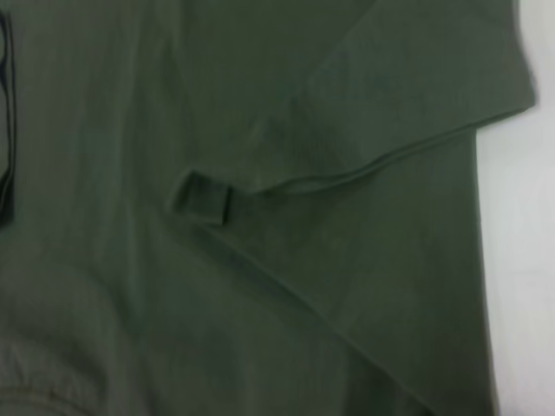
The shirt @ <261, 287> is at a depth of 24.9 cm.
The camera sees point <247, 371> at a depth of 24.3 cm.
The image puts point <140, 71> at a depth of 32.5 cm.
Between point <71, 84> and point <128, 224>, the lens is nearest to point <128, 224>.
